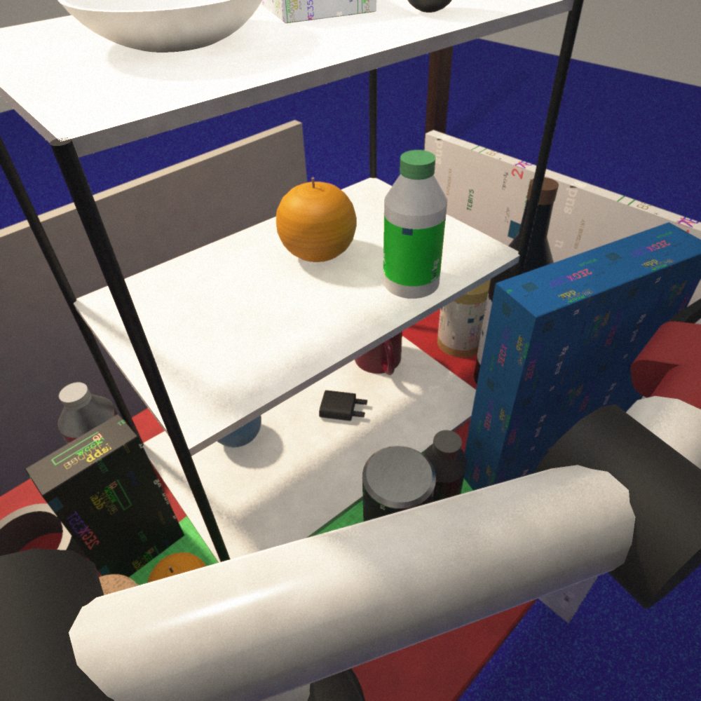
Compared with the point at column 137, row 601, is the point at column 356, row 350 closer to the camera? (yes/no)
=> No.
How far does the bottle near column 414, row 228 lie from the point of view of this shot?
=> Approx. 48.9 cm.
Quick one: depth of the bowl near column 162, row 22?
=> Approx. 31.4 cm.
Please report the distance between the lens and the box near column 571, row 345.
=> Approx. 50.3 cm.
